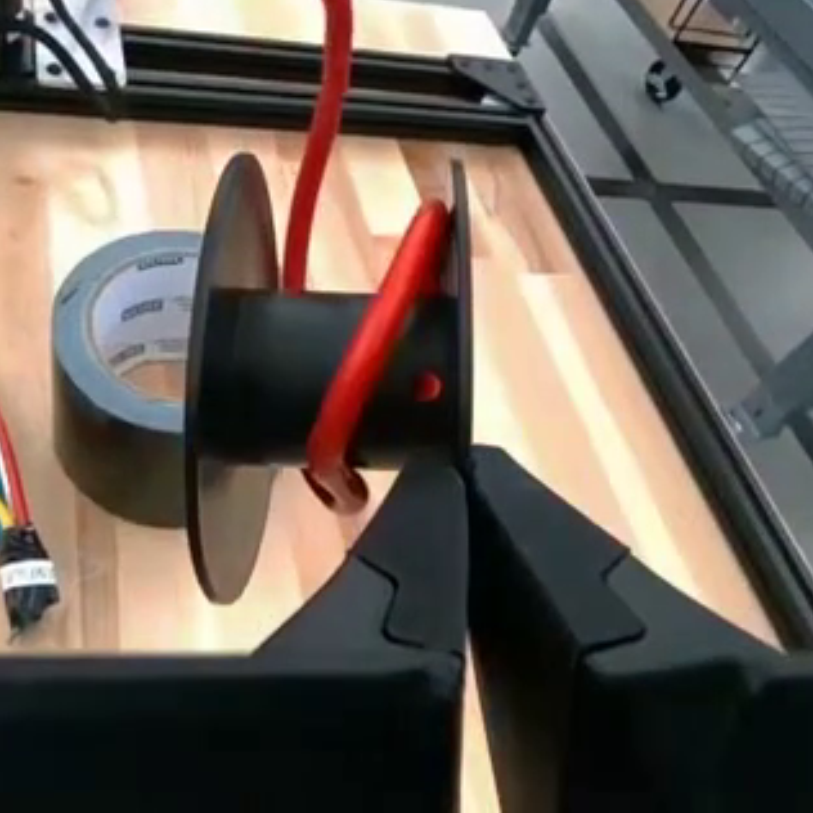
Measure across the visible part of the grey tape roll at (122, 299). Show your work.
Physical size ≈ 11.3 cm
Edges: (113, 510), (128, 238)
Apparent size = √((128 - 113)² + (510 - 238)²) = 272 px
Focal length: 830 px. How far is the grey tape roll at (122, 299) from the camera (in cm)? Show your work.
Distance = focal length · physical size / apparent size = 830 · 11.3 / 272 = 34.5 cm
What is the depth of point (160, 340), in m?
0.39
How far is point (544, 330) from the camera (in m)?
0.49
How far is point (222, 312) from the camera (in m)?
0.12
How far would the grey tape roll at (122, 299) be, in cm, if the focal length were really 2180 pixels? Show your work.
Distance = focal length · physical size / apparent size = 2180 · 11.3 / 272 = 90.6 cm
